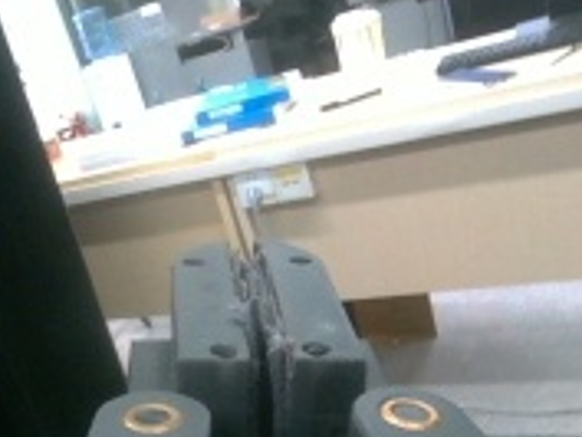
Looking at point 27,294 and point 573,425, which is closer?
point 27,294

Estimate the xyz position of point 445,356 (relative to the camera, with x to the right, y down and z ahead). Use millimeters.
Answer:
(390, 361, 1920)

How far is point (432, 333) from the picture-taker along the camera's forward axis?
6.618 feet

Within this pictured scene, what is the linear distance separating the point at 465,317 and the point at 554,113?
33.86 inches

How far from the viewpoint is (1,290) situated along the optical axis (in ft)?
4.564

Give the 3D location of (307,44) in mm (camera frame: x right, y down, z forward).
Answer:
(87, -1153, 4890)

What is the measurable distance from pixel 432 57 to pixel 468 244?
19.41 inches

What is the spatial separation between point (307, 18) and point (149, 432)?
16.380 ft

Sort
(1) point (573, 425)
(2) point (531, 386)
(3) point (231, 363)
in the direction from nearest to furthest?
(3) point (231, 363), (1) point (573, 425), (2) point (531, 386)

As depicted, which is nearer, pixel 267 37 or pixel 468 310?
pixel 468 310

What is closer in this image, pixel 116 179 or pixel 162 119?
pixel 116 179

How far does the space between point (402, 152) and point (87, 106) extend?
3.686m

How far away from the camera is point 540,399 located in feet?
5.483

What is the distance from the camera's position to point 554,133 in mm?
1353

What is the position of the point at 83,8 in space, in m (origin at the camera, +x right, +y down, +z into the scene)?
(-1.425, -1.445, 4.813)

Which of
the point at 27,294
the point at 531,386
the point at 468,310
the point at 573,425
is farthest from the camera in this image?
the point at 468,310

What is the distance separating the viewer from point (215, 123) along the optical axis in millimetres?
1669

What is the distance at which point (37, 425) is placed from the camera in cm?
148.9

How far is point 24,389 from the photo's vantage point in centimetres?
146.2

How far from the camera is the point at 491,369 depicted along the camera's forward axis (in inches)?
71.43

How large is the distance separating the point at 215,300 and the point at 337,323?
1.6 centimetres

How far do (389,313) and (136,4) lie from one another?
12.027 feet

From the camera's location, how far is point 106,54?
4.821m
